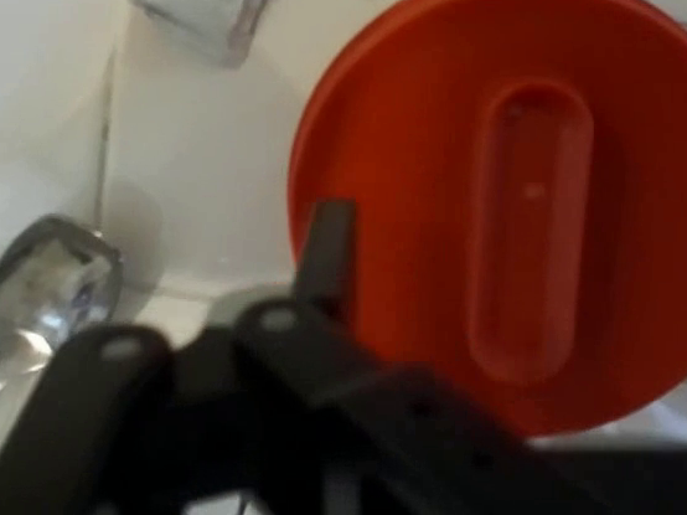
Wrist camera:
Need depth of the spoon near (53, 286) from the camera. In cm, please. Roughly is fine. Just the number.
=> 27
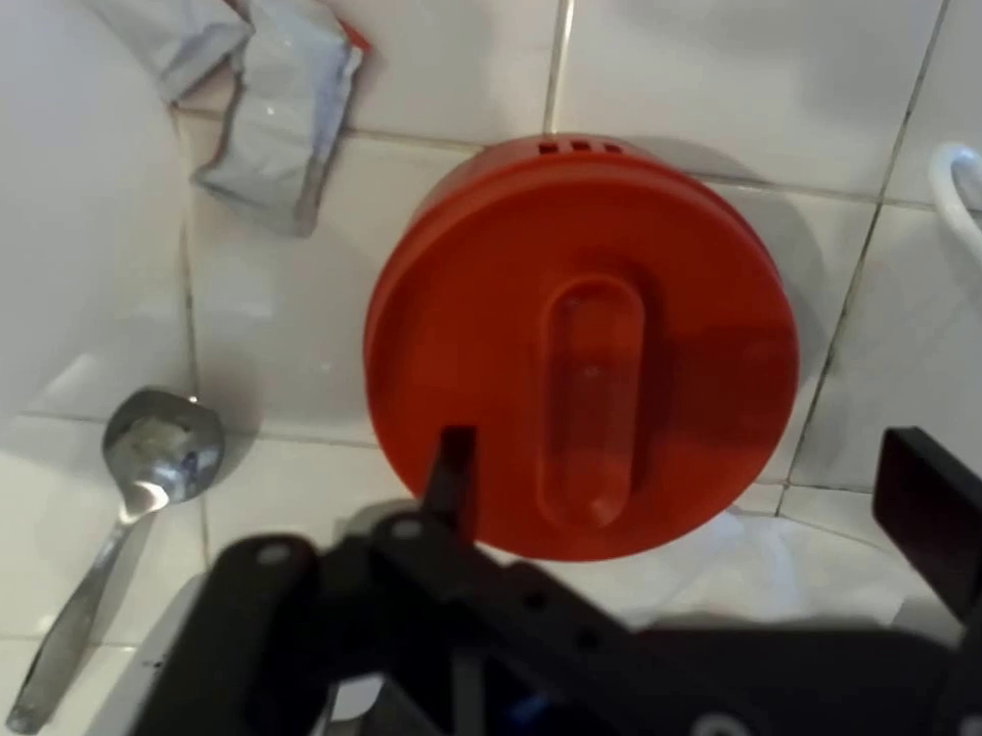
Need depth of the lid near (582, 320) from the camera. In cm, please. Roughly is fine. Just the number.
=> 18
